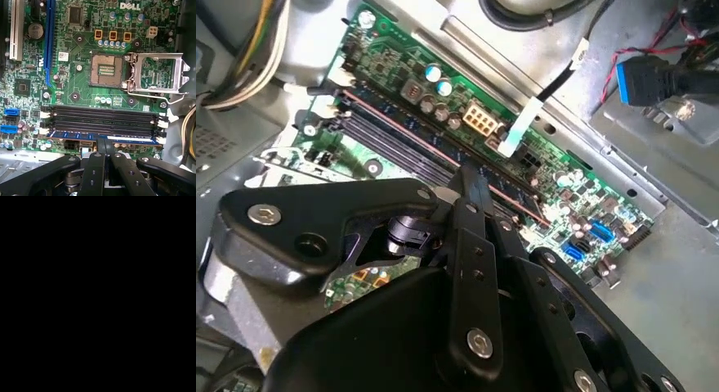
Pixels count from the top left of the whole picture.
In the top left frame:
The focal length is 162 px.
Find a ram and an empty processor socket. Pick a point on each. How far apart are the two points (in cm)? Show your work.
Ram: at (84, 135), depth ≈ 20.5 cm
Empty processor socket: at (105, 70), depth ≈ 21.1 cm
Difference in the image plane ≈ 8.7 cm
Depth difference = 21.1 − 20.5 = 0.6 cm
Total distance = √(difference in the image plane² + depth difference²) = √(8.7² + 0.6²) = 8.7 cm
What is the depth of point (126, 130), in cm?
21.4
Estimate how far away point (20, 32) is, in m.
0.202
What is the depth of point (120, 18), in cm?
20.5
